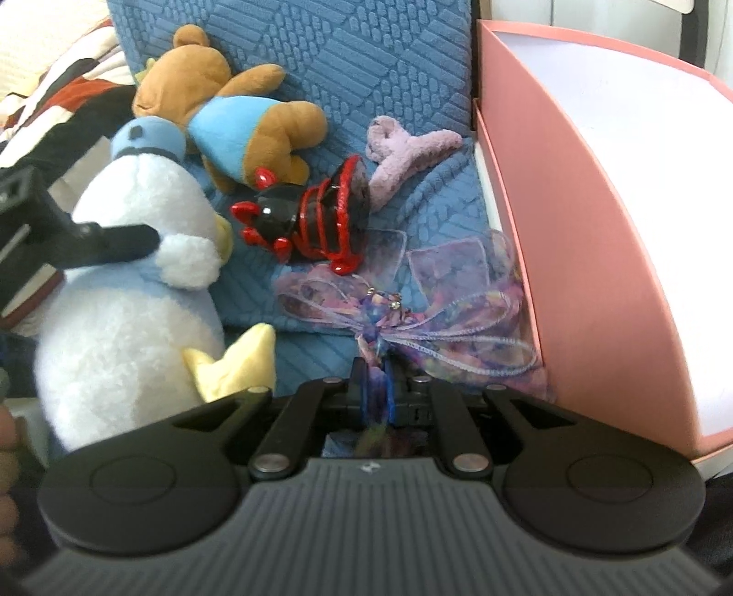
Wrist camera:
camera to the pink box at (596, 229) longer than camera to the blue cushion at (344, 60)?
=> nope
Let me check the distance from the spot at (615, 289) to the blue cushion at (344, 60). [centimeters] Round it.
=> ~26 cm
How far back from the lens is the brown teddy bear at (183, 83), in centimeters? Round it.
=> ~22 cm
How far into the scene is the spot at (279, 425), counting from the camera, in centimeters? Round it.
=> ~7 cm
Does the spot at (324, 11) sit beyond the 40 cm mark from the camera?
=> nope
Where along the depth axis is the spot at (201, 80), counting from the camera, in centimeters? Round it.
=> ~22 cm
